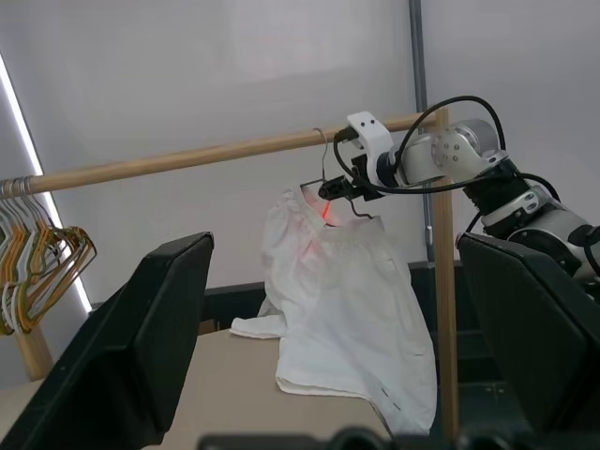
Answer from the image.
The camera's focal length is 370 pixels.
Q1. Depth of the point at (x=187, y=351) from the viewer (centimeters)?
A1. Around 8 cm.

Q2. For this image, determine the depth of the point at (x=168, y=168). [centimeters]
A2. 61 cm.

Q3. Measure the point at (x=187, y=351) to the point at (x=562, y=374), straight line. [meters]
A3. About 0.07 m.

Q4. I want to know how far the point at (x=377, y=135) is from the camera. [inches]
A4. Close to 18 in.

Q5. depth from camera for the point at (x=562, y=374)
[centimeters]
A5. The camera is 7 cm from the point at (x=562, y=374).

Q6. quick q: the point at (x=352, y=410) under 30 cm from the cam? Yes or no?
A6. no

